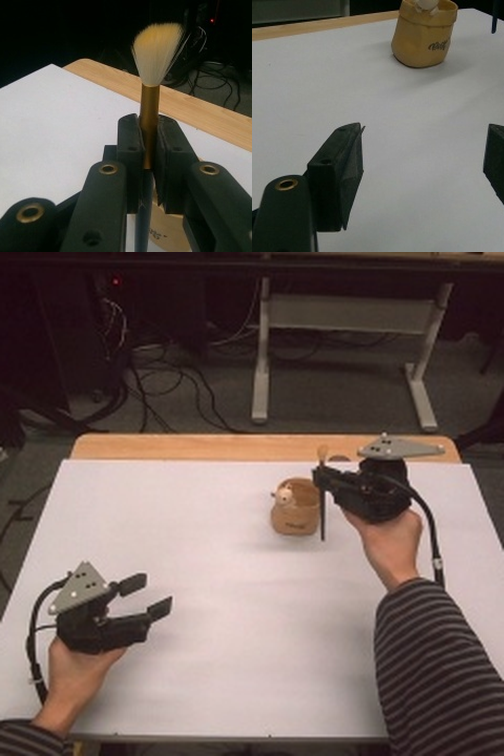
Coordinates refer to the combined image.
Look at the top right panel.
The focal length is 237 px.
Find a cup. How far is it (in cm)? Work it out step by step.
Position in the image: (423, 33)
Opposite edges: (396, 26), (450, 38)
Size in pixels = √((450 − 396)² + (38 − 26)²) = 55 px
Physical size ≈ 7.6 cm
Distance = focal length × physical size / size in pixels = 237 × 7.6 / 55 = 32.7 cm
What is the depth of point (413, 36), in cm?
30.9
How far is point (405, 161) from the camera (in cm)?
20.9
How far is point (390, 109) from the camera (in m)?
0.26
